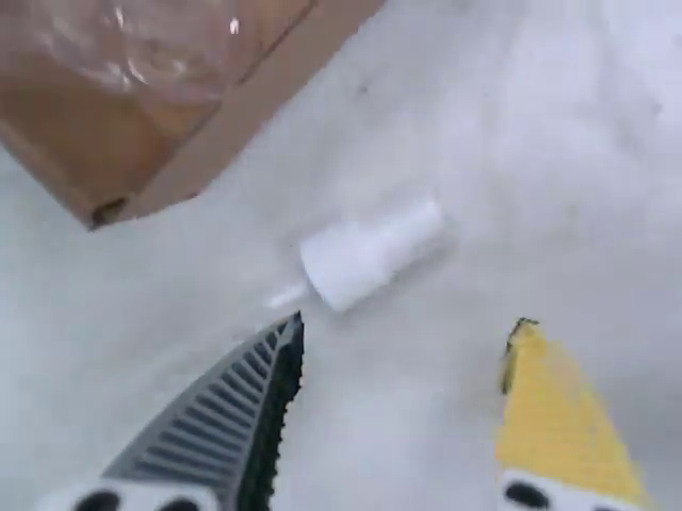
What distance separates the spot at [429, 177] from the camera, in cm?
Around 13.9 centimeters.
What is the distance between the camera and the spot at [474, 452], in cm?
The spot at [474, 452] sits about 15.6 centimeters away.
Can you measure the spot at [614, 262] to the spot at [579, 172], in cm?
Looks like 2.8 centimeters.
